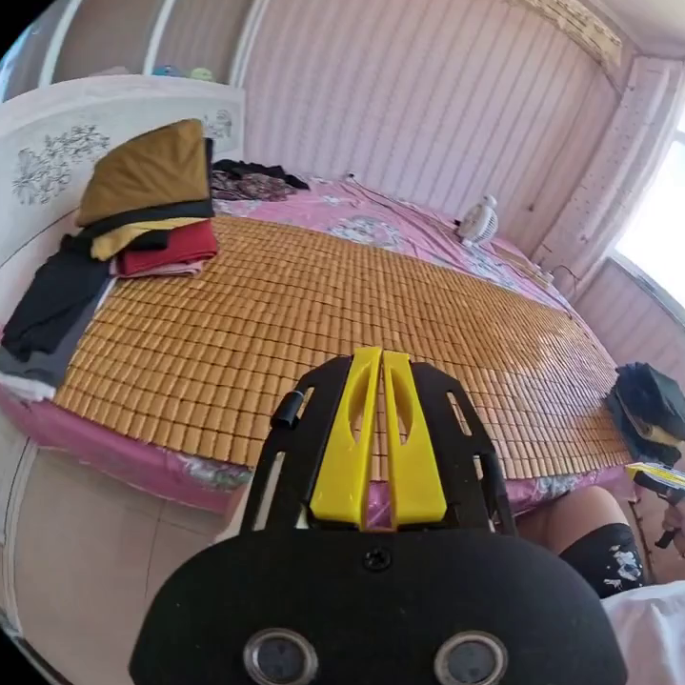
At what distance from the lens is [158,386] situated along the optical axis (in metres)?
0.44

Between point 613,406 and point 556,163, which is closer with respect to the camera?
point 613,406

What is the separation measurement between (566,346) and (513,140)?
2.09 meters

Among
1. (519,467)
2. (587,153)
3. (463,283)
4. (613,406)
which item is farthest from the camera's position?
(587,153)

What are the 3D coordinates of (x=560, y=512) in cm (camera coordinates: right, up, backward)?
(49.2, -40.3, -40.7)

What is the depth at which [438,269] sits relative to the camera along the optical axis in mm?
1118

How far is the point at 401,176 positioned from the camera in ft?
6.86

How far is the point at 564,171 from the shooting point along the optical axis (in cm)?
172.0

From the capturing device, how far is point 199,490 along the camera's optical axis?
404mm

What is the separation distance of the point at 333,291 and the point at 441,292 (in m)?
0.44

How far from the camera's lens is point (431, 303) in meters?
0.87

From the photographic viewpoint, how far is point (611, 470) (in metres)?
0.48

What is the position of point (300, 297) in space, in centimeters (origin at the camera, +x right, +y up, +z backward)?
(-11.5, 12.0, -71.9)

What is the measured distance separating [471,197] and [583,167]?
136.2 cm

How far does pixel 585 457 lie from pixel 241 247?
1.26 metres

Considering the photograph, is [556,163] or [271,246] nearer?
[271,246]

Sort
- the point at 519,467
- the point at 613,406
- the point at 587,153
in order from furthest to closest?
the point at 587,153
the point at 613,406
the point at 519,467

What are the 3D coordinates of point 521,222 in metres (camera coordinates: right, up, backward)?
(1.779, 1.256, -2.164)

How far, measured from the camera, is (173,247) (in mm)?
625

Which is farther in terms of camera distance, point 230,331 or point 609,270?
point 609,270

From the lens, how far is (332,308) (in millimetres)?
719

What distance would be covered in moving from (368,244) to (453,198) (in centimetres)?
162.0

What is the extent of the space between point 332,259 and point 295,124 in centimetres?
188.4
